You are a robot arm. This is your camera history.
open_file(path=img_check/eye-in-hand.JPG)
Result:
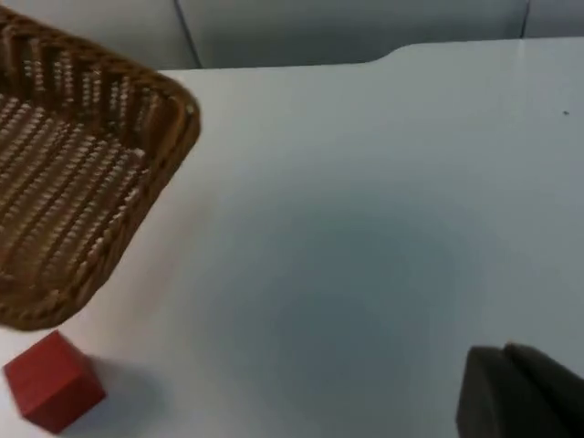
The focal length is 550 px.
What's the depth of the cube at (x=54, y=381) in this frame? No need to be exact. 16 inches.
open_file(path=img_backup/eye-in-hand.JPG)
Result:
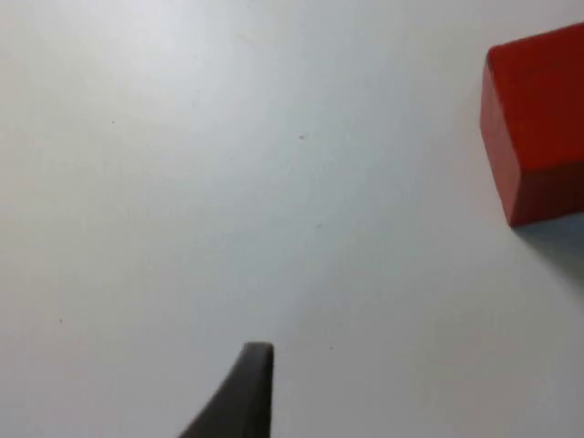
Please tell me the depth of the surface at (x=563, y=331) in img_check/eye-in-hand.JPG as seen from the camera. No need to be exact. 17 inches.
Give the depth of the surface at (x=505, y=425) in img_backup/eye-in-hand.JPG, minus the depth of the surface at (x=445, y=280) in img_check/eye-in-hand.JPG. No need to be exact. -11 inches.
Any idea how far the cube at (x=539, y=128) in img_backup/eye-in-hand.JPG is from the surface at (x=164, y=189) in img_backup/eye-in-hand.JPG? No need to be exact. 7 inches.
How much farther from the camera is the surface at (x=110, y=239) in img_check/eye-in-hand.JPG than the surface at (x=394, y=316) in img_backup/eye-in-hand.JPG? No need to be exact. 6 inches.
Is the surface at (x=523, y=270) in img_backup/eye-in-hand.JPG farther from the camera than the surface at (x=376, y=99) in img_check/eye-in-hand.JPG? Nope.
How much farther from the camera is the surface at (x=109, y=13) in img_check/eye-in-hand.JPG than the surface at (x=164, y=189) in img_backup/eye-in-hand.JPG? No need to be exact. 18 inches.
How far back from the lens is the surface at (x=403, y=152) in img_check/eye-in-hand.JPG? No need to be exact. 22 inches.
